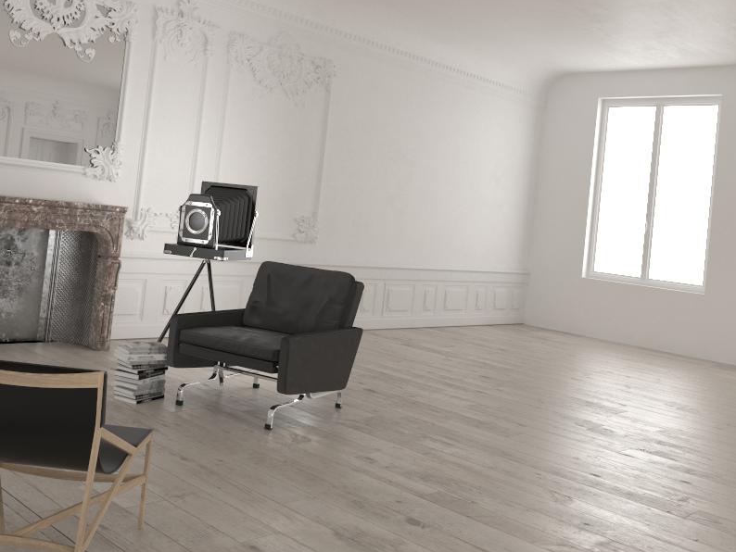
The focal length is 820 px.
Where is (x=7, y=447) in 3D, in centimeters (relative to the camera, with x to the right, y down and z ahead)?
(-123, 59, 285)

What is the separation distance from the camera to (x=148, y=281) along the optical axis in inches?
306

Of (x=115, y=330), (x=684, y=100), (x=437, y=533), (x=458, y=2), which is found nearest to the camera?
(x=437, y=533)

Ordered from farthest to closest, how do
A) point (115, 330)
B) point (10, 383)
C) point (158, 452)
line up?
point (115, 330) → point (158, 452) → point (10, 383)

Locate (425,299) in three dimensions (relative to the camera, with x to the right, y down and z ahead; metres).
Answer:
(0.74, 0.30, 10.88)

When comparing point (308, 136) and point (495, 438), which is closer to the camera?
point (495, 438)

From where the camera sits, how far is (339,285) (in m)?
5.83

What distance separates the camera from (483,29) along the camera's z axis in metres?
9.86

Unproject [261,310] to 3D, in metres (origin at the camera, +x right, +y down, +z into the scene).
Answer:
(-0.77, 0.25, 6.00)

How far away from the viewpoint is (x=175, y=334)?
18.0 ft

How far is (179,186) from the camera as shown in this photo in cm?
789

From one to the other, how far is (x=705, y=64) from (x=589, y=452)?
7093 millimetres

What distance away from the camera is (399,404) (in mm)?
6299

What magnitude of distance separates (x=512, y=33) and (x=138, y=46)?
479cm

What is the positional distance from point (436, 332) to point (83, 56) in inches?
221

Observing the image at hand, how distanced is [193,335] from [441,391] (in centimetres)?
241

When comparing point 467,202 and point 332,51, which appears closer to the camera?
point 332,51

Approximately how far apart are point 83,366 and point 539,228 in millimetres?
7923

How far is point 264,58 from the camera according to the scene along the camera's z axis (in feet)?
27.6

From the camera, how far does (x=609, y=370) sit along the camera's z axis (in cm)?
909

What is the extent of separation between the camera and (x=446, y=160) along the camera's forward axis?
35.7ft

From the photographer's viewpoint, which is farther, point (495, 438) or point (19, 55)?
point (19, 55)

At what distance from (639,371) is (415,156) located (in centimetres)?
366
